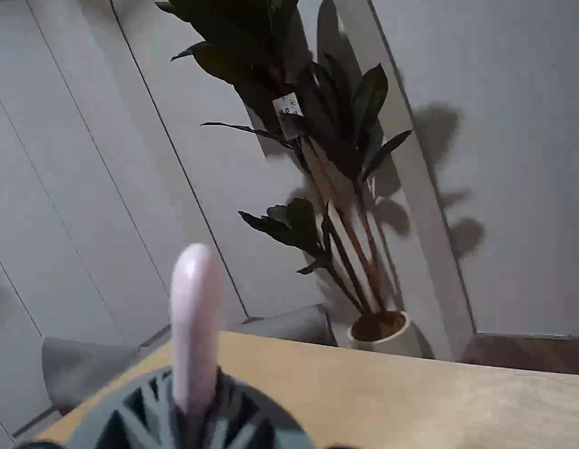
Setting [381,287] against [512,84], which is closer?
[512,84]

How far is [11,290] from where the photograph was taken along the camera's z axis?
6.501 feet

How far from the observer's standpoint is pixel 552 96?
1235 mm

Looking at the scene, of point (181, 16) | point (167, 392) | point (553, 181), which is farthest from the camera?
point (553, 181)

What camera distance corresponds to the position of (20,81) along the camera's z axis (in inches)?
84.09

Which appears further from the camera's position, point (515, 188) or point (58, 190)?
point (58, 190)

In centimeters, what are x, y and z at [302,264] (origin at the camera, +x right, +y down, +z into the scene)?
(7.4, 18.5, 210.9)

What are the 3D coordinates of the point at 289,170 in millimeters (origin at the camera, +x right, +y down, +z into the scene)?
(10, -201, 1669)

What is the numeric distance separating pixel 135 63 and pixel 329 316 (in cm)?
159.1

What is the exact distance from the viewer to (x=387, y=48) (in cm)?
145.6

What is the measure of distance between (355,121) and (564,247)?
29.03 inches

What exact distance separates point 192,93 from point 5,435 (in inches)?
77.51

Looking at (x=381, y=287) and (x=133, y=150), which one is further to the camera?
(x=133, y=150)

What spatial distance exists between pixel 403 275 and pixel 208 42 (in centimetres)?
97.2

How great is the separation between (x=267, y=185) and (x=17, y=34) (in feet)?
5.409

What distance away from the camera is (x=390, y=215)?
148.8cm

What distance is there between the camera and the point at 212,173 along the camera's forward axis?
2.230m

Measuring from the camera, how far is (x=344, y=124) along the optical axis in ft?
4.498

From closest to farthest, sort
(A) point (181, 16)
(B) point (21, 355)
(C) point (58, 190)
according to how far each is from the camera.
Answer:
(A) point (181, 16) → (B) point (21, 355) → (C) point (58, 190)

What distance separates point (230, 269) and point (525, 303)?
146.0 cm

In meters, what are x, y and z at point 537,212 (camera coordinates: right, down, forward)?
(0.753, -0.038, 1.393)

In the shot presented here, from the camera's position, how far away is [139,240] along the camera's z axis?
2.533m

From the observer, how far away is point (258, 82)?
1287mm
